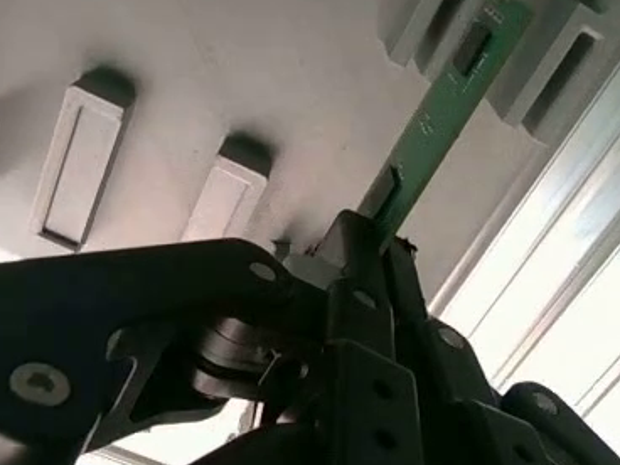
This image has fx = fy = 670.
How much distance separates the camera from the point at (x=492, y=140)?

Around 21.4 cm.

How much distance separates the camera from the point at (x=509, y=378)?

Around 26.1 cm.

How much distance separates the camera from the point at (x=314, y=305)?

Around 12.5 cm.

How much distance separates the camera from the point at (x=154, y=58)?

Around 20.7 cm.

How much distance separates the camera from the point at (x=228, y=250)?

Around 12.0 cm.

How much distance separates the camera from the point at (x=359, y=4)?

Around 19.8 cm.

